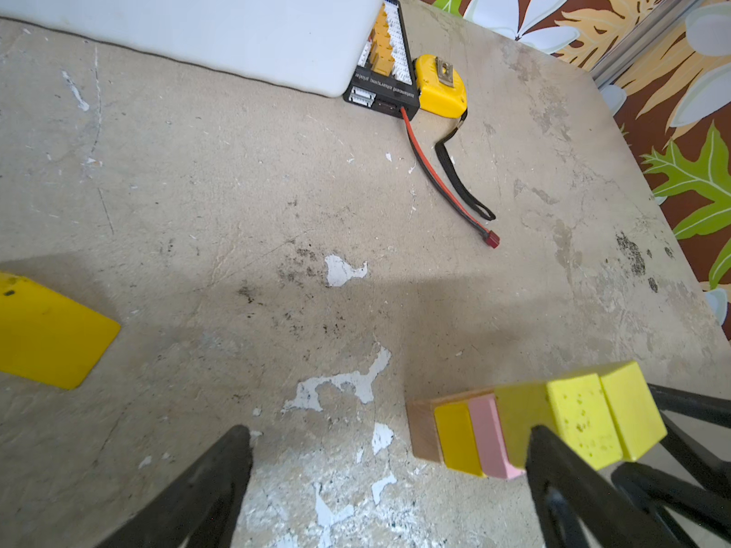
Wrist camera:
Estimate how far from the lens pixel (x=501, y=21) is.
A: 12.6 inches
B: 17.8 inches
B
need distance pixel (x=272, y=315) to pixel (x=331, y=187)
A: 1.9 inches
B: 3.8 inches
B
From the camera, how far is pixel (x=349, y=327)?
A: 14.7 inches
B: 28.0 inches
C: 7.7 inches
C
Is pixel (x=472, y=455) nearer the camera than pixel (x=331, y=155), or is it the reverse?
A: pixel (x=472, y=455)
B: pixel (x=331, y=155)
A
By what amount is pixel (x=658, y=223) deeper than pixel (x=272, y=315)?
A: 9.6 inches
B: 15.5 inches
A
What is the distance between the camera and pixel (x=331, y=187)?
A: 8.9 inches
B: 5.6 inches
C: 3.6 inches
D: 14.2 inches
A
